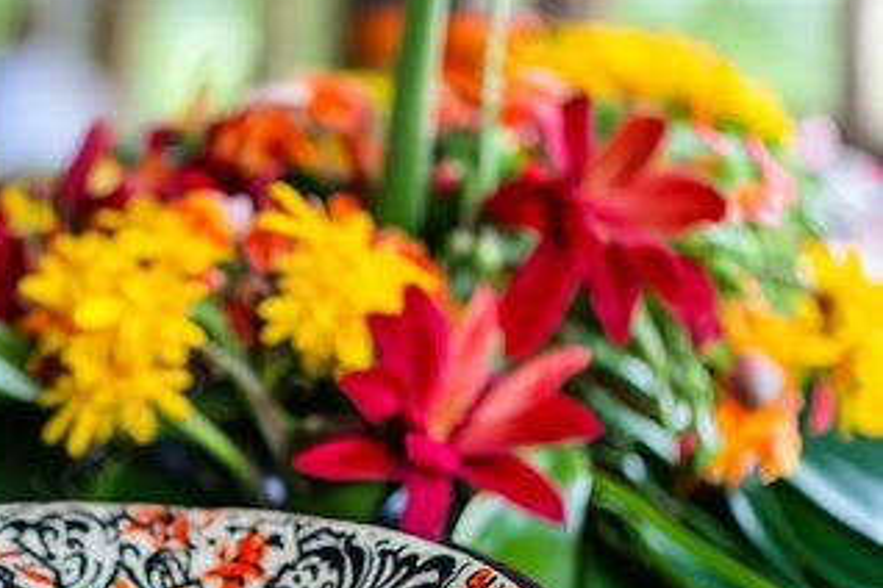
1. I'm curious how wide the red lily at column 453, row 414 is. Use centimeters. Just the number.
9.9
